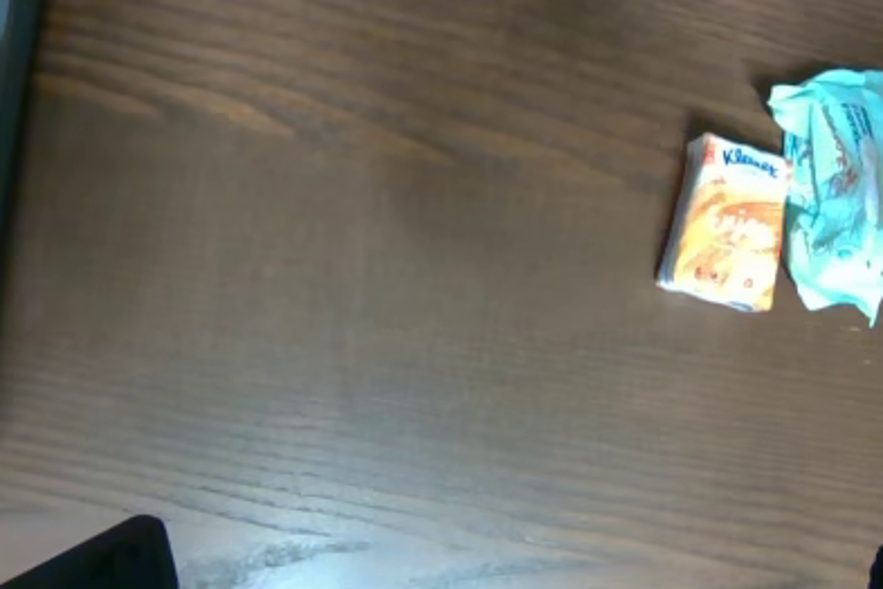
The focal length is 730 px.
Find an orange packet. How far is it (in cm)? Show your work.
Position in the image: (724, 243)
Edges: (712, 300), (748, 147)
Size in pixels = √((748 − 712)² + (300 − 147)²) = 157 px
True size ≈ 7.3 cm
Distance = focal length × true size ÷ size in pixels = 730 × 7.3 ÷ 157 = 33.9 cm
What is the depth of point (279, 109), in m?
0.34
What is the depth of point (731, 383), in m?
0.36
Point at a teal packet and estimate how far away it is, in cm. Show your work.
Position in the image: (834, 111)
Edges: (832, 70), (832, 304)
Size in pixels = 304 − 70 = 234 px
True size ≈ 11.3 cm
Distance = focal length × true size ÷ size in pixels = 730 × 11.3 ÷ 234 = 35.3 cm
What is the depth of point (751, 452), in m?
0.36
